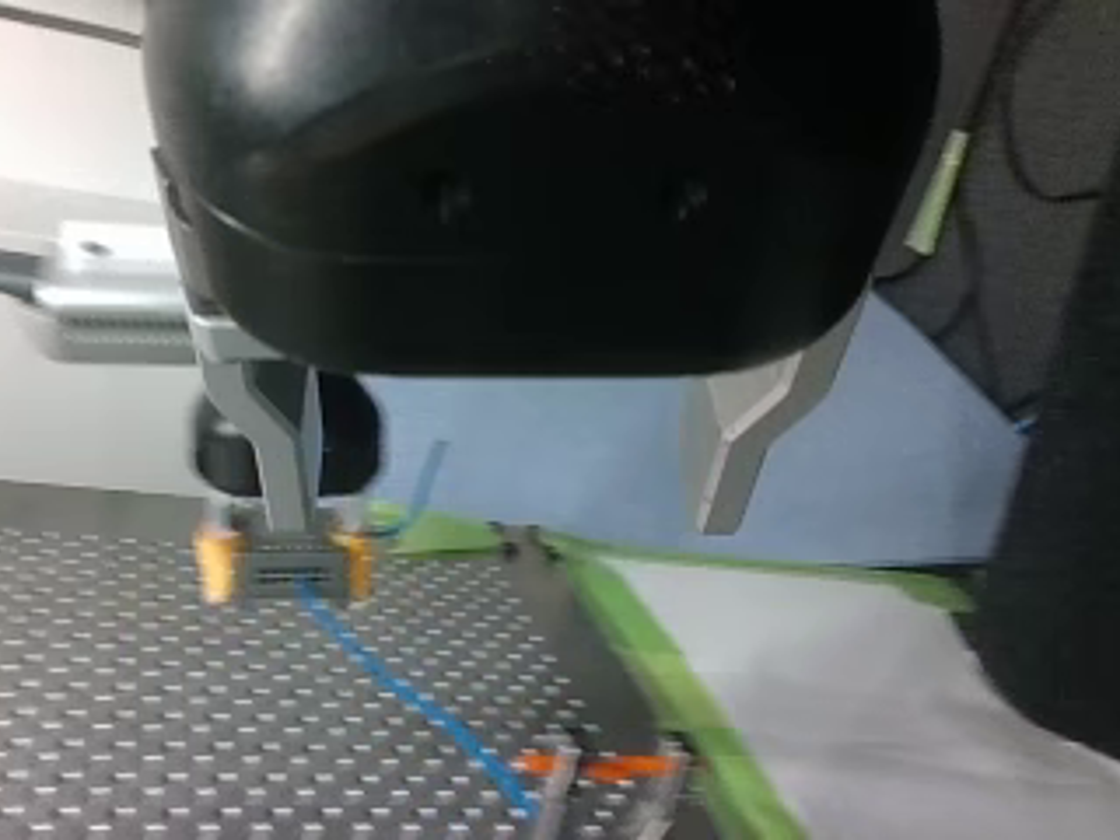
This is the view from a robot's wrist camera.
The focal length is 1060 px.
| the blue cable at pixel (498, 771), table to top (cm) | 5.8 |
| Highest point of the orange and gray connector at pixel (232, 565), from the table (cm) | 10.4 |
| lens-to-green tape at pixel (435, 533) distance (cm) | 68.1 |
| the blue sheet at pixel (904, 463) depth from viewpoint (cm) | 91.7 |
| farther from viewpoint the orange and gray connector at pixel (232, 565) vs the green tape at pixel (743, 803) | green tape |
